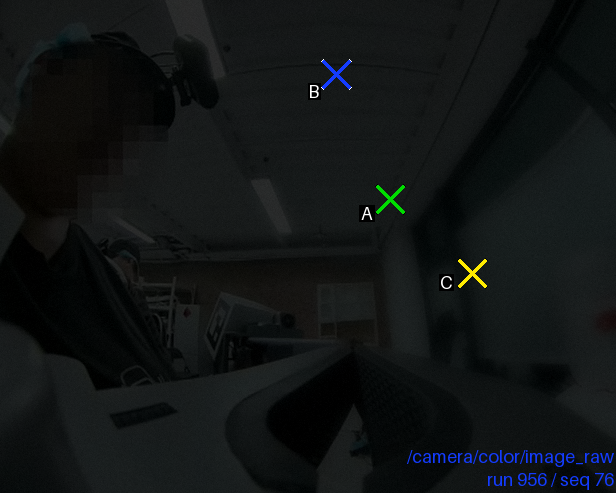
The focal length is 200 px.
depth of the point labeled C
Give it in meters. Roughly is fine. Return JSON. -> {"answer_m": 1.5}
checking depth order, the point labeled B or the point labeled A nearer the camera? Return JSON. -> {"answer": "point labeled B"}
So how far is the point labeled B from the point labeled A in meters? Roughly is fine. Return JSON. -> {"answer_m": 1.9}
